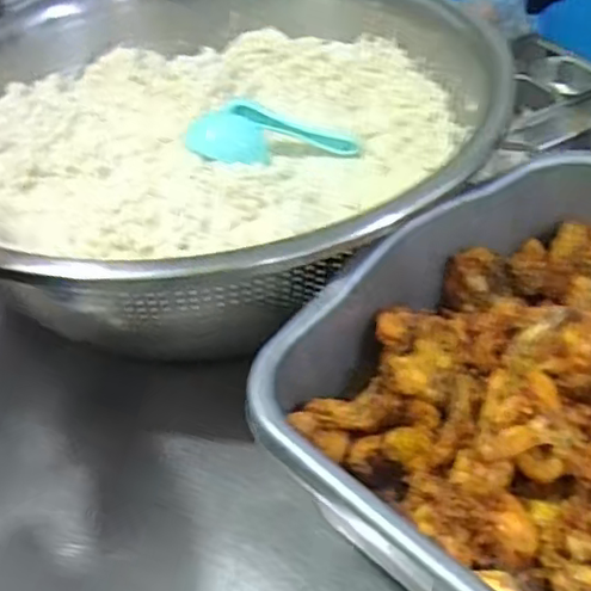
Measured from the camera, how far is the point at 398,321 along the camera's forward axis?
0.63 metres

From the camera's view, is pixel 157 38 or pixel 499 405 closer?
pixel 499 405

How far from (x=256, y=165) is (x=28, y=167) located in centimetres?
28.2

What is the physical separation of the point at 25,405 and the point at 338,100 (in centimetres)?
58.6

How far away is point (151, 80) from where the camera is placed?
106.4 cm

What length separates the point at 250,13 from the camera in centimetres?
111.8

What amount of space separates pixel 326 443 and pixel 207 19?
749 millimetres

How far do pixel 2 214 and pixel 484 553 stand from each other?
63.2cm

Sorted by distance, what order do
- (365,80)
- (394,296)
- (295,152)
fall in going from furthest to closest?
(365,80)
(295,152)
(394,296)

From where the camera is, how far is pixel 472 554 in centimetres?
47.6

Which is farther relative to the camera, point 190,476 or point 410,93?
point 410,93

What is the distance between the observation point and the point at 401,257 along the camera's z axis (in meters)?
0.64

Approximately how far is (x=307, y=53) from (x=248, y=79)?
99mm

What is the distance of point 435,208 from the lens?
0.66 meters

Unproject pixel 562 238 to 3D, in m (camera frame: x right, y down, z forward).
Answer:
(0.260, -0.055, 0.751)

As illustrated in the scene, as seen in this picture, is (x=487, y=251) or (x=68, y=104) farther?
(x=68, y=104)

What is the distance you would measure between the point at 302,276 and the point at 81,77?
581 millimetres

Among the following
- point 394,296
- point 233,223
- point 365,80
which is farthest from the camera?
point 365,80

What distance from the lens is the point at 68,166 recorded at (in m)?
0.95

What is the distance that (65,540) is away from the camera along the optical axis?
66.4 cm

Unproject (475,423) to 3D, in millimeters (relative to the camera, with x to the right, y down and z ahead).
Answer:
(123, 87, 519)

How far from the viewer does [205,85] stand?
101.0cm

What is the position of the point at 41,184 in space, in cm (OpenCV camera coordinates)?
(-30.8, -13.4, 91.4)
